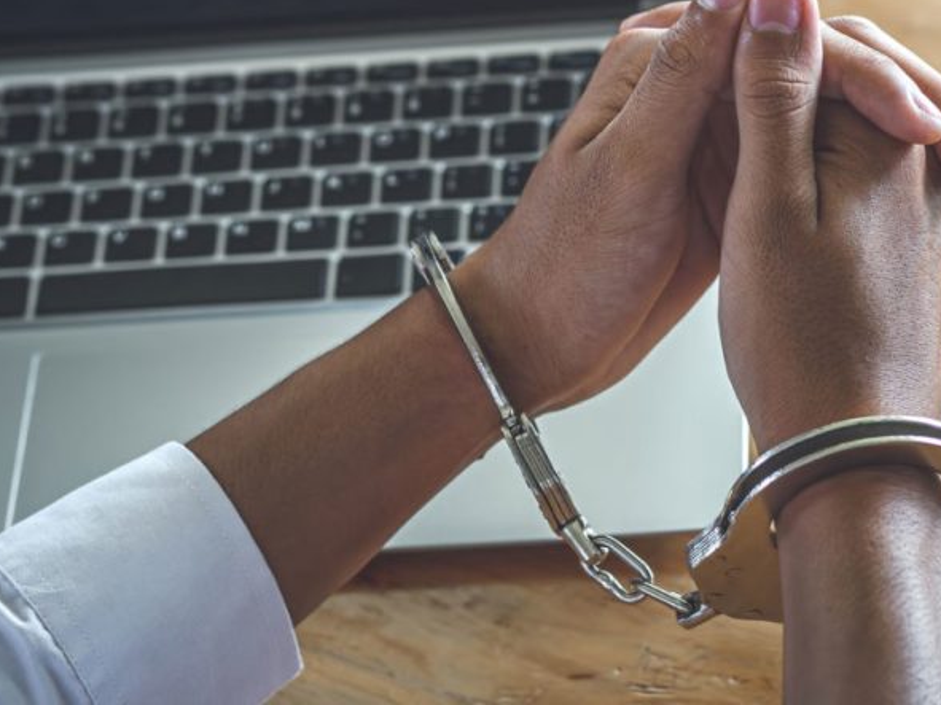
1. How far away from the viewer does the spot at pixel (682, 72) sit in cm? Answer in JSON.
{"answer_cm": 75.1}
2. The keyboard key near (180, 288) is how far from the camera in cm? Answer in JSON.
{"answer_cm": 81.6}
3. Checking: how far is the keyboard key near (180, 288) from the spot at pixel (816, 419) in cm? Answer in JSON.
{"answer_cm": 23.1}
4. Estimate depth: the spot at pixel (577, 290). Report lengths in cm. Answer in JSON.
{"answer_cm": 75.8}
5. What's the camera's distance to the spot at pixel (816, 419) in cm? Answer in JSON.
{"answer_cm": 70.1}
